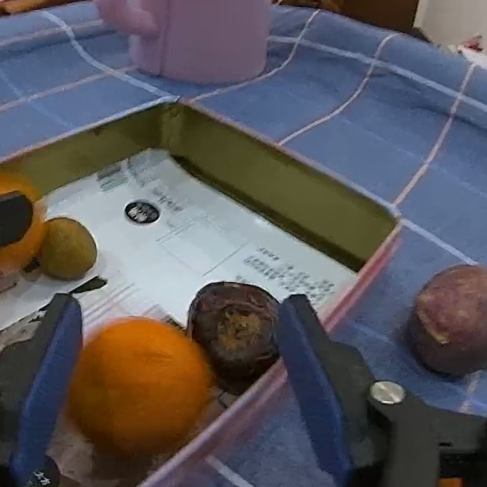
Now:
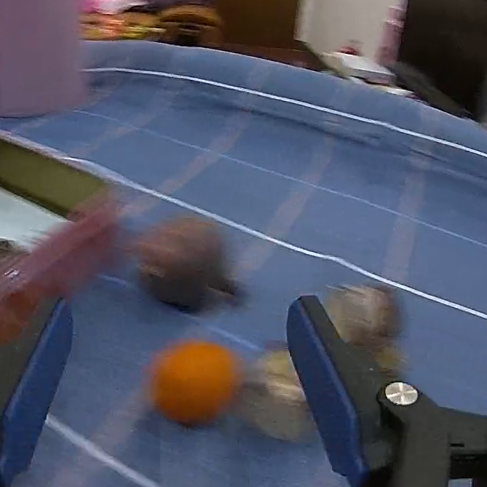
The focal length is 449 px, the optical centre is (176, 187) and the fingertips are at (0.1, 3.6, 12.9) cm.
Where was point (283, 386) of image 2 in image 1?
out of view
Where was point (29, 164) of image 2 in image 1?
[236, 152]
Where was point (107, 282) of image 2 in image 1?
[360, 333]
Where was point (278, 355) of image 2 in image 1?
out of view
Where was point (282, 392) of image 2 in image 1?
out of view
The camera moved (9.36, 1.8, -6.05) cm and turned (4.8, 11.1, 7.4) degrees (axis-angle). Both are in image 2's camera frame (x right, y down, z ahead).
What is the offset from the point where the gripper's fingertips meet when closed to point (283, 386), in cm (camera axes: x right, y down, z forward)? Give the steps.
Match in image 1: out of view, so can't triangulate
Depth ≈ 16.2 cm
Right of the camera ≈ 4.2 cm
Down from the camera ≈ 7.9 cm
From the fingertips = (right, down, depth) − fingertips = (4.2, 7.9, 16.2) − (0.1, 3.6, 12.9) = (4.1, 4.3, 3.3) cm
If I closed now, would that point be between the fingertips? no
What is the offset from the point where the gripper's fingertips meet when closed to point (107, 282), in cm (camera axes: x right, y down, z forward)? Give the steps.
Match in image 1: (360, 333)
Lens distortion: too large to triangulate
Depth ≈ 25.1 cm
Right of the camera ≈ -4.0 cm
Down from the camera ≈ 5.4 cm
From the fingertips = (right, down, depth) − fingertips = (-4.0, 5.4, 25.1) − (0.1, 3.6, 12.9) = (-4.1, 1.8, 12.2) cm
If I closed now, would that point be between the fingertips? no
